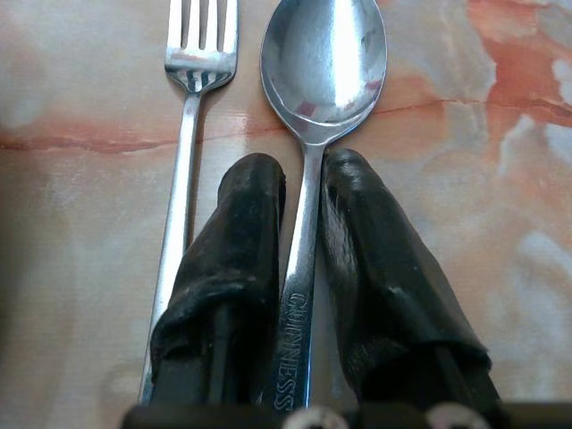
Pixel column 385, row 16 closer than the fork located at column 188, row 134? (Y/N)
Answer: N
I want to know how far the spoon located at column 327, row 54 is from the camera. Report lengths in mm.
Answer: ~119 mm
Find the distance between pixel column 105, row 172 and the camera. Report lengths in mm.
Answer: ~103 mm
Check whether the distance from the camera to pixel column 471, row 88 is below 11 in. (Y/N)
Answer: Y
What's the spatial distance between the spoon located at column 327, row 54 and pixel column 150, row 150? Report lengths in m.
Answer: ~0.065 m
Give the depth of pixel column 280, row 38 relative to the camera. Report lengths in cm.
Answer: ~12.2 cm
